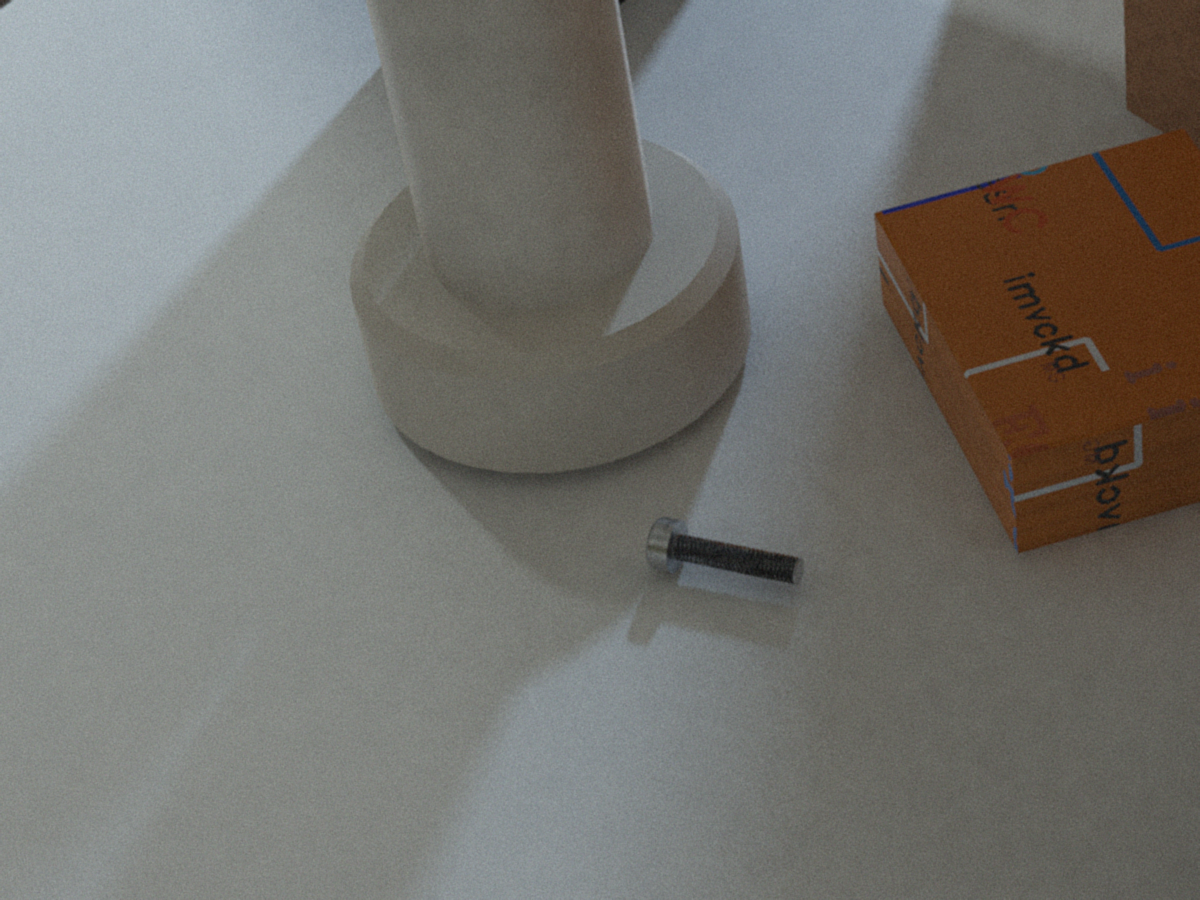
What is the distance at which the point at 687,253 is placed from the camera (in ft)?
2.08

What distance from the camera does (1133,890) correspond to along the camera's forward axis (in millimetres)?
532

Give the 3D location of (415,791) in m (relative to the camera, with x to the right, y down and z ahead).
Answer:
(-0.037, 0.068, 0.575)

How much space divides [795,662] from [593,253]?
0.10 meters

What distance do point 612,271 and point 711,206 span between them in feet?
0.10

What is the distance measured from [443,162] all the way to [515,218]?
1.9cm

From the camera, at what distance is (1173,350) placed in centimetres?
59.8

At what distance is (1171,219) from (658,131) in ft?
0.49

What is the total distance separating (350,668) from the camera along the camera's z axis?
60.3cm

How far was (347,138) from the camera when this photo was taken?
2.448 ft

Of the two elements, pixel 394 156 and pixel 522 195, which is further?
pixel 394 156

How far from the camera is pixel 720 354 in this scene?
2.096 ft

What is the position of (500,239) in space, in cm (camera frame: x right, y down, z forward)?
(-2.1, -4.5, 61.5)

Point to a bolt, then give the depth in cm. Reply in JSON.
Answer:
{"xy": [715, 554], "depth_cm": 60.3}

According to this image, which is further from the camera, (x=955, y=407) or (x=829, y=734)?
(x=955, y=407)

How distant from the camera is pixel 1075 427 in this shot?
0.58 m

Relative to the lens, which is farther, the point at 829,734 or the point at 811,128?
the point at 811,128

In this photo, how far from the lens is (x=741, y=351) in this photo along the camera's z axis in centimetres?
65.0
